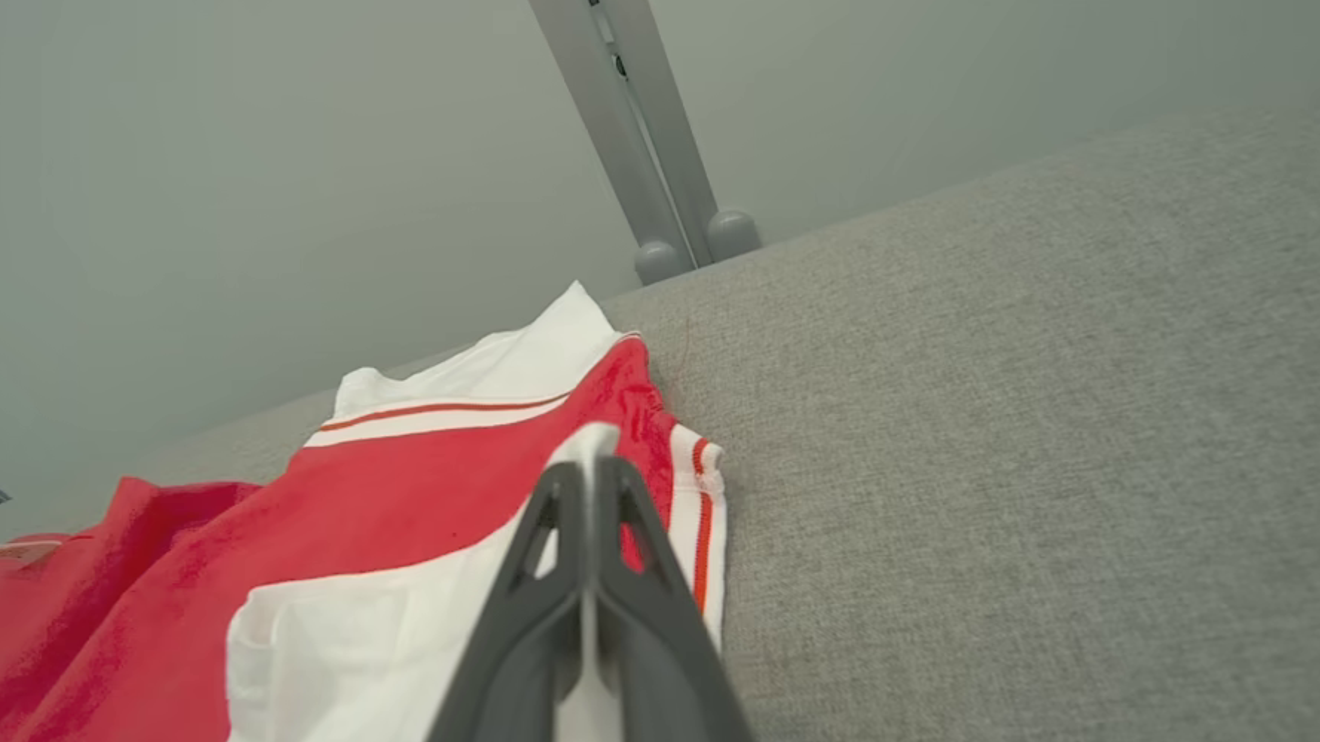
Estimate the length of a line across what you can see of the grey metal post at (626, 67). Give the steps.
True size: about 7.6 cm
Opposite edges: (569, 91), (665, 51)
Size in pixels = sqrt((665 - 569)^2 + (91 - 51)^2) = 104 px
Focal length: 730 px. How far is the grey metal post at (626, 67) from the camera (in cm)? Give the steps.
Distance from the camera = focal length * true size / size in pixels = 730 * 7.6 / 104 = 53.3 cm
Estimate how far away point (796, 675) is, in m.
0.168
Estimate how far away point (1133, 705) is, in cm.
13.7
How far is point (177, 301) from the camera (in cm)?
73.2
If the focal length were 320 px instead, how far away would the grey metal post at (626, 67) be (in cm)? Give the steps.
Distance from the camera = focal length * true size / size in pixels = 320 * 7.6 / 104 = 23.4 cm
